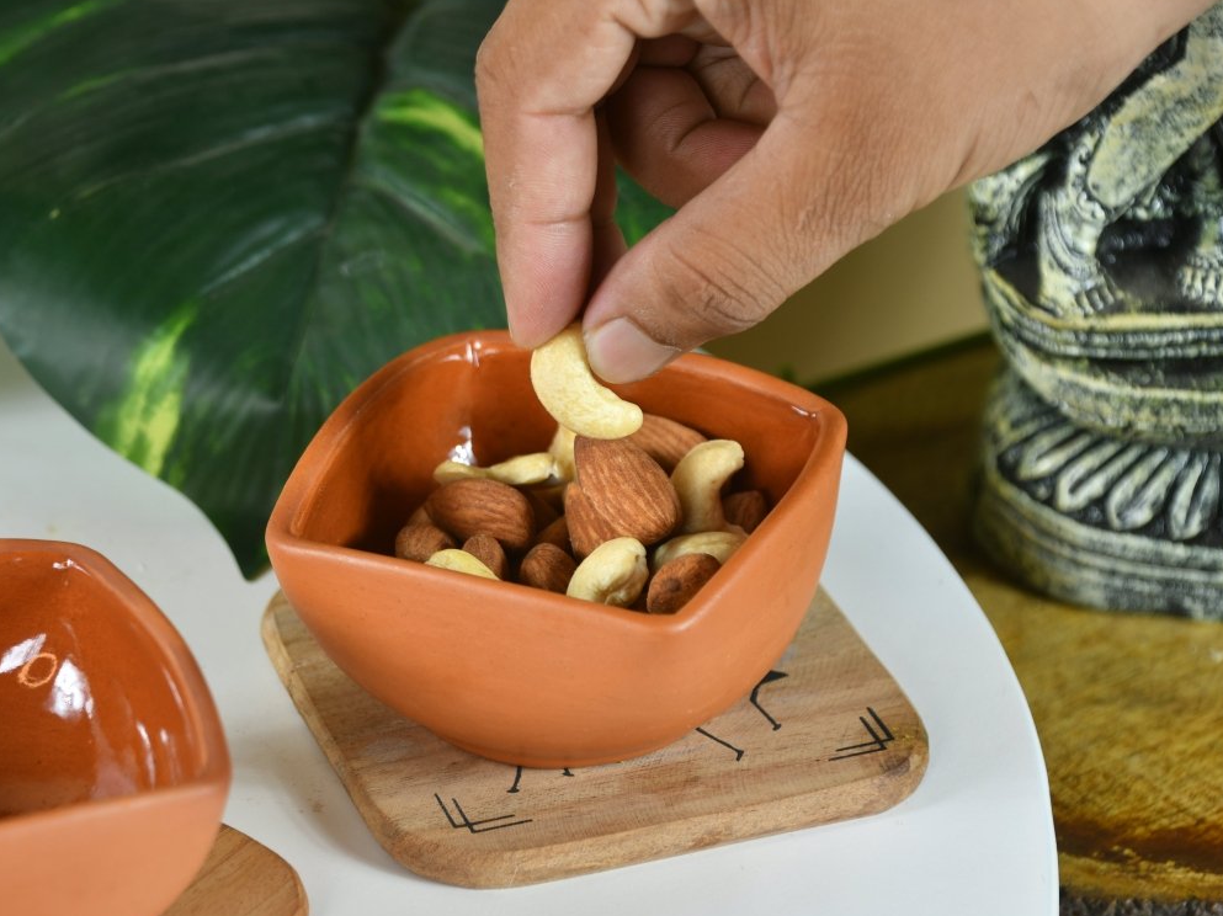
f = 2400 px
[request] How far does the camera sit from the orange terracotta bowl near (x=533, y=633)?
[reply] 43.6cm.
[request] depth of the cashew nut near (x=503, y=470)
[reply] 51.0cm.
[request] Do you think the spot at pixel (x=198, y=26) or the wooden coaster near (x=623, y=804) is closer to the camera?
[reply] The wooden coaster near (x=623, y=804).
